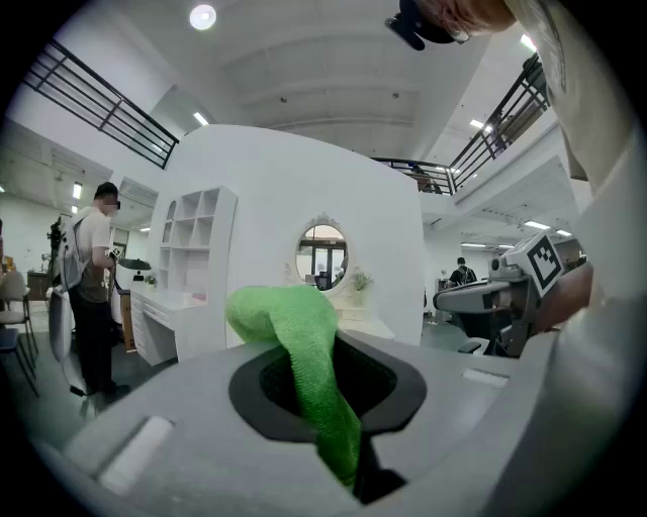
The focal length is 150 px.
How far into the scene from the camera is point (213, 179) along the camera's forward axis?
1691 mm

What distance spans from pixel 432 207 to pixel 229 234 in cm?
383.1

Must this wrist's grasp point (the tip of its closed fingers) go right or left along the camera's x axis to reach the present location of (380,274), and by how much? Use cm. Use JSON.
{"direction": "right", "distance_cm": 50.2}

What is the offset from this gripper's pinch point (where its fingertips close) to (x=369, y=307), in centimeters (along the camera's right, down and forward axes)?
(39.0, 38.5, 110.0)

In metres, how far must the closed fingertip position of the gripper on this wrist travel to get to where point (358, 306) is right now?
1.160

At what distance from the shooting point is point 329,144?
153.8cm

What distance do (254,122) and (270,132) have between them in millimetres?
4202

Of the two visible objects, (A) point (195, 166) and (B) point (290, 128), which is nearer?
(A) point (195, 166)

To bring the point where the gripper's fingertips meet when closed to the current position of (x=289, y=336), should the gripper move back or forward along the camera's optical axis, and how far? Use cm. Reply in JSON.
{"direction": "back", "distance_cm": 3.6}

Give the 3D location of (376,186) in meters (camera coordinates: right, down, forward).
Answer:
(0.543, -0.690, 1.397)

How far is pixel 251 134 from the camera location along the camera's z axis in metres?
1.737

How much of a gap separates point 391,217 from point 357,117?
505.4cm

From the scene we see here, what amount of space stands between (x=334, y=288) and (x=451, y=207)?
3.547m

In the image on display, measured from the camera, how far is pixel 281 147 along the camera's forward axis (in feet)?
5.302

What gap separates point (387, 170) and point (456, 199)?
2.740 metres

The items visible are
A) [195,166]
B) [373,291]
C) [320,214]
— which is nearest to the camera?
[373,291]

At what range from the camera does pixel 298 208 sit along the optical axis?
145.6 cm

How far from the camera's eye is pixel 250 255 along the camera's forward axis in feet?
4.819

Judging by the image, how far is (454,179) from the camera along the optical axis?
2.896m

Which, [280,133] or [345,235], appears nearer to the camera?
[345,235]

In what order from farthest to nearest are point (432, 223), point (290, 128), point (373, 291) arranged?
1. point (290, 128)
2. point (432, 223)
3. point (373, 291)

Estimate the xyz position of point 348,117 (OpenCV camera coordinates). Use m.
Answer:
(0.884, -4.647, 4.059)

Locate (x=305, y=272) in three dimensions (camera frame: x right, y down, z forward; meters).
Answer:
(-0.148, 0.154, 1.382)

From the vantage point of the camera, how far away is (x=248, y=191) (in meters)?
1.582

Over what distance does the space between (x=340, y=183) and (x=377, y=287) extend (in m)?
1.061

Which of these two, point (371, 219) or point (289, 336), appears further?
point (371, 219)

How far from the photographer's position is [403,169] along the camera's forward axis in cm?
322.1
